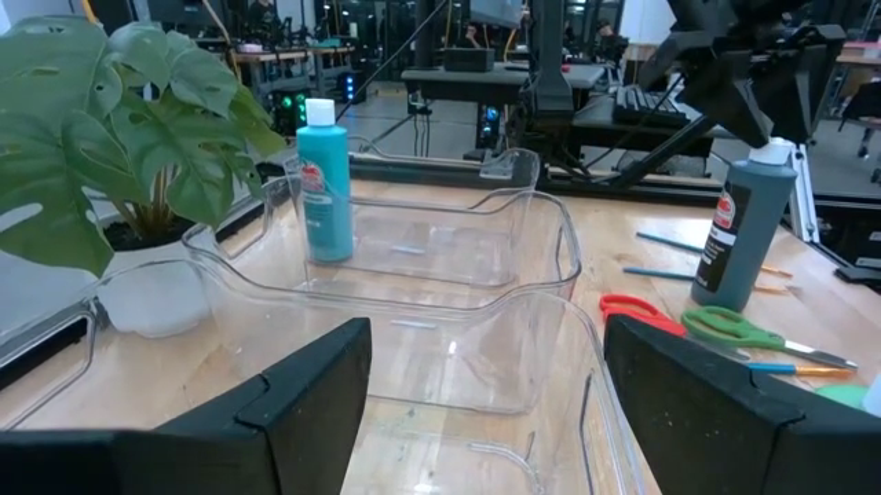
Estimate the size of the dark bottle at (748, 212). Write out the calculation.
True span ≈ 15.6 cm
Edges: (718, 306), (774, 137)
Apparent span = √((774 − 718)² + (306 − 137)²) = 178 px
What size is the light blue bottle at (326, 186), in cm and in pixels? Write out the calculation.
True span ≈ 16.5 cm
Edges: (318, 100), (333, 261)
Apparent span = √((333 − 318)² + (261 − 100)²) = 162 px
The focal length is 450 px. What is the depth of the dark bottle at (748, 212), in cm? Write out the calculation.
Distance = focal length × true span / apparent span = 450 × 15.6 / 178 = 39.4 cm
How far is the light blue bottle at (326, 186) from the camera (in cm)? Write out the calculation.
Distance = focal length × true span / apparent span = 450 × 16.5 / 162 = 45.8 cm
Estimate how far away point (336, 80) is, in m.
5.039
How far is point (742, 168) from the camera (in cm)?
37.7
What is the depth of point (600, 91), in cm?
126.5
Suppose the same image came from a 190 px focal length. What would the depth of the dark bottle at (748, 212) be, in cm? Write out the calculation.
Distance = focal length × true span / apparent span = 190 × 15.6 / 178 = 16.7 cm
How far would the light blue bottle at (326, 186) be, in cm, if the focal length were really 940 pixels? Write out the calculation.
Distance = focal length × true span / apparent span = 940 × 16.5 / 162 = 95.7 cm
